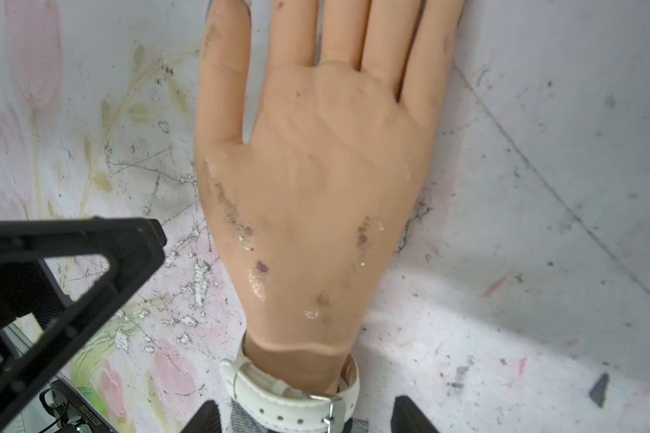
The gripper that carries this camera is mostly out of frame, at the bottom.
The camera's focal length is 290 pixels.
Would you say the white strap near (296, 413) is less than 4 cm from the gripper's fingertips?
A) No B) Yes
B
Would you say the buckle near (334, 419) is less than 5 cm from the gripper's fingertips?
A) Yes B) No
A
